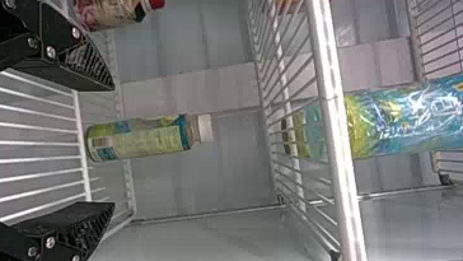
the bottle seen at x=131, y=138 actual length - 174 millimeters
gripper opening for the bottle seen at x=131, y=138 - 50 millimeters
